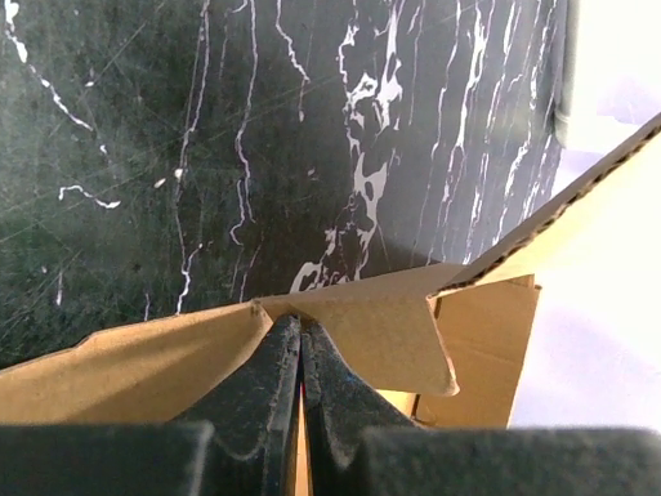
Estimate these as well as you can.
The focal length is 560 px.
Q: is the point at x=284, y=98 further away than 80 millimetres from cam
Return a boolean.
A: true
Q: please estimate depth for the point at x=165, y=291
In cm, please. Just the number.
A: 12.0
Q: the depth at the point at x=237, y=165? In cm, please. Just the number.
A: 13.3
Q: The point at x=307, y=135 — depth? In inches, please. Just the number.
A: 6.2
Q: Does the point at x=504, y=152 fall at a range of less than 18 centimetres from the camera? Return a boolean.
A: false
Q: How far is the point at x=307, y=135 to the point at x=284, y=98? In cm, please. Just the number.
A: 1.6
